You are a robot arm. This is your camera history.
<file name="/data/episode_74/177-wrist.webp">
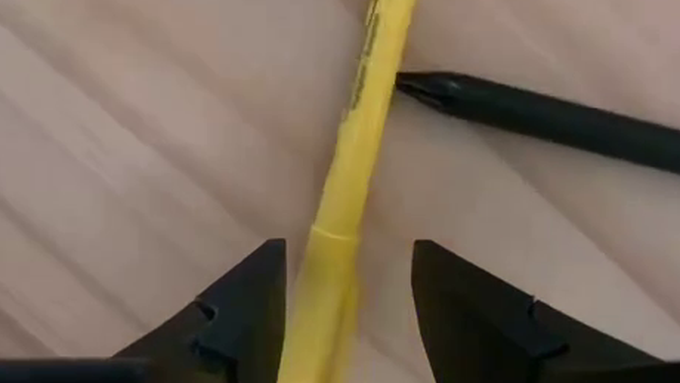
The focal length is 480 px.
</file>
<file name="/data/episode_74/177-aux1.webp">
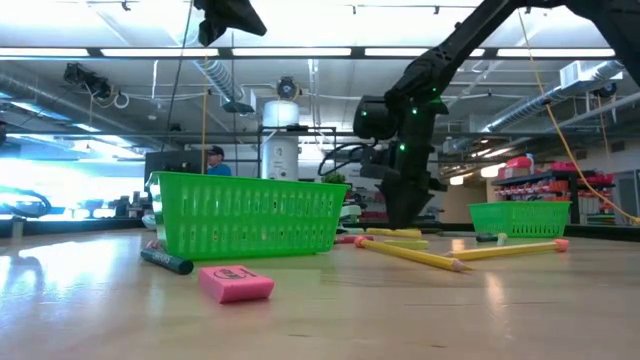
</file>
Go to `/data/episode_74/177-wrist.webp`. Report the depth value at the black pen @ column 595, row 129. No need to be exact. 11 cm from the camera.
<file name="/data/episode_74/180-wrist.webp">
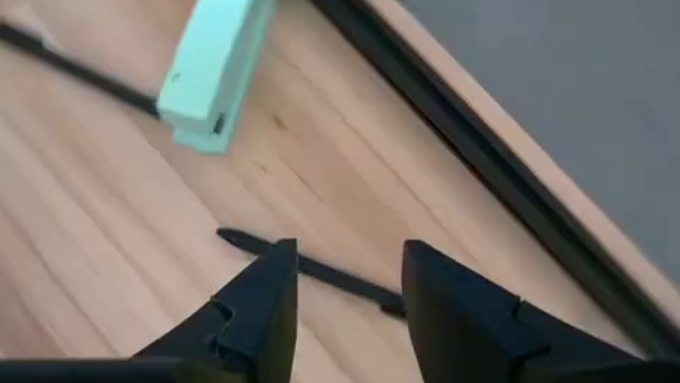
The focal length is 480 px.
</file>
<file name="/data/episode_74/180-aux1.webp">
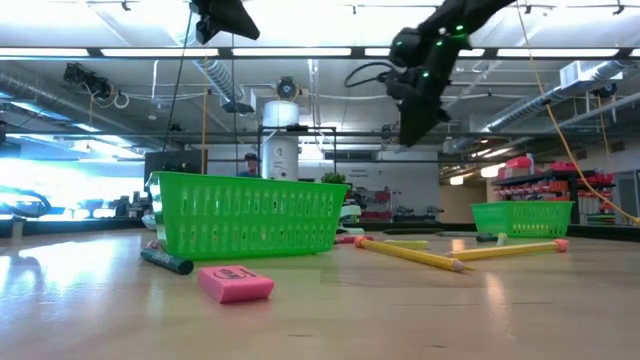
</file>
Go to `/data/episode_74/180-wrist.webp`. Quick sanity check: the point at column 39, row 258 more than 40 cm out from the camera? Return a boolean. False
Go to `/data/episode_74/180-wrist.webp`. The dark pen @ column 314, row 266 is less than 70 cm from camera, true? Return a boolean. True
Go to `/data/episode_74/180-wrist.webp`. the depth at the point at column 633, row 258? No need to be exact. The depth is 28 cm.
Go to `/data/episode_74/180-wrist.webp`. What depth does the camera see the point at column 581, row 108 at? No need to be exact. The point at column 581, row 108 sits about 118 cm away.
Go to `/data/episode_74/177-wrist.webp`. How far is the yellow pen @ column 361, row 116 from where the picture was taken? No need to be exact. Depth: 11 cm.
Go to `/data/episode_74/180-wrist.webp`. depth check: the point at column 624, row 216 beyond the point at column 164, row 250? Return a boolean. True
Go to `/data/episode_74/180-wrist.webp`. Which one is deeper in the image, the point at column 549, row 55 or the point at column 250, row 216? The more distant is the point at column 549, row 55.
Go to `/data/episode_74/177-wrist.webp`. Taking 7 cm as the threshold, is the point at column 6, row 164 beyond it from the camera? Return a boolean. True
